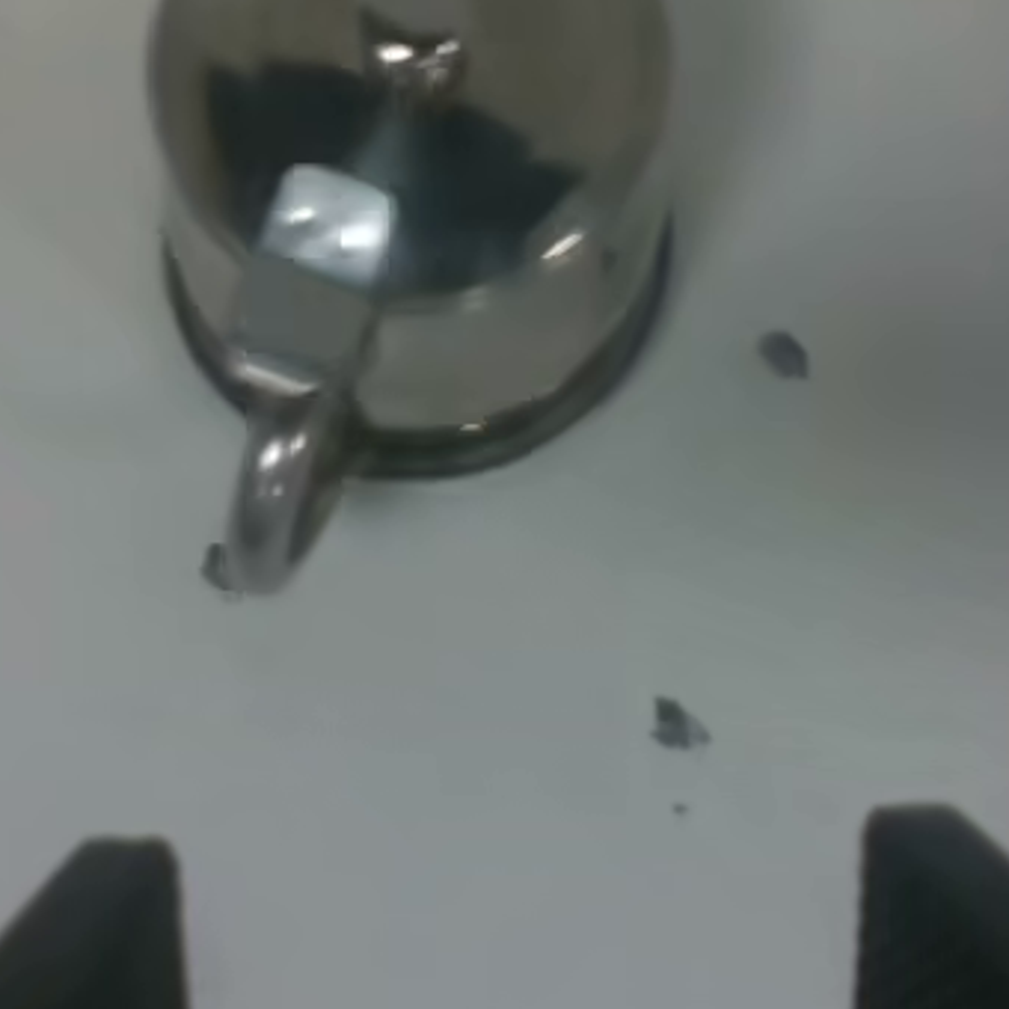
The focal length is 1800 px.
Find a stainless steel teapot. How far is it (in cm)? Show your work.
Pixel: (413, 48)
Opposite edges: (180, 197), (659, 130)
Apparent size = √((659 − 180)² + (197 − 130)²) = 484 px
Actual size ≈ 6.7 cm
Depth = focal length × actual size ÷ apparent size = 1800 × 6.7 ÷ 484 = 24.9 cm
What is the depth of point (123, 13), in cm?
34.7
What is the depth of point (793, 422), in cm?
33.2
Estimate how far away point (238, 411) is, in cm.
33.2
